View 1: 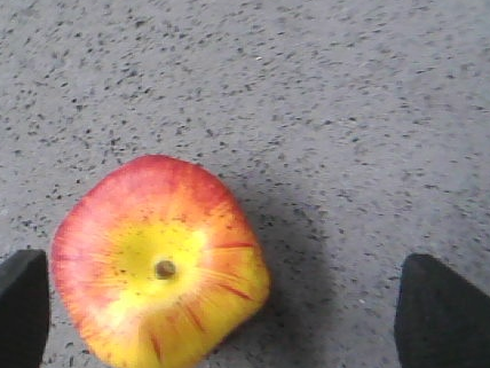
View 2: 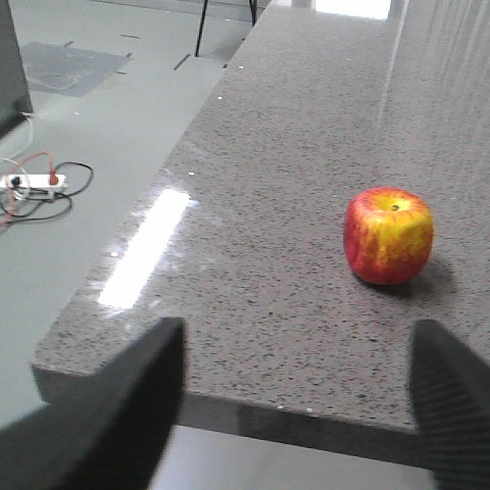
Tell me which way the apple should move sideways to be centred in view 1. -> Right.
